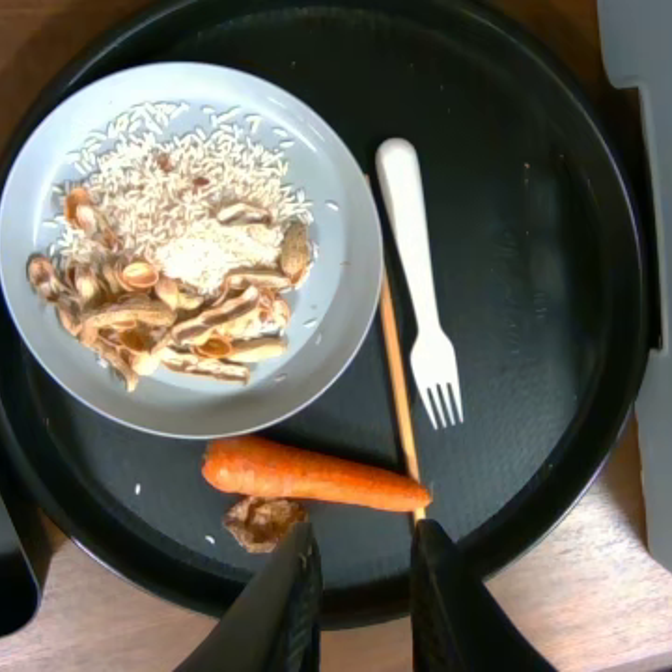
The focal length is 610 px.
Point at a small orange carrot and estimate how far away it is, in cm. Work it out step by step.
Position in the image: (260, 467)
Endpoints: (206, 459), (426, 491)
Apparent size = √((426 - 206)² + (491 - 459)²) = 222 px
Real size ≈ 12.7 cm
Distance from the camera = focal length × real size / apparent size = 610 × 12.7 / 222 = 34.9 cm
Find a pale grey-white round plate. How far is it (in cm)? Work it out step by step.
Position in the image: (185, 407)
Endpoints: (188, 64), (188, 437)
Apparent size = 437 - 64 = 373 px
Real size ≈ 18.6 cm
Distance from the camera = focal length × real size / apparent size = 610 × 18.6 / 373 = 30.4 cm
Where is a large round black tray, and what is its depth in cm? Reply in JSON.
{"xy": [420, 71], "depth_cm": 31.5}
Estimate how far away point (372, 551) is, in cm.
37.7
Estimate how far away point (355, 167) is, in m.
0.300
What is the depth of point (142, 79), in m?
0.282
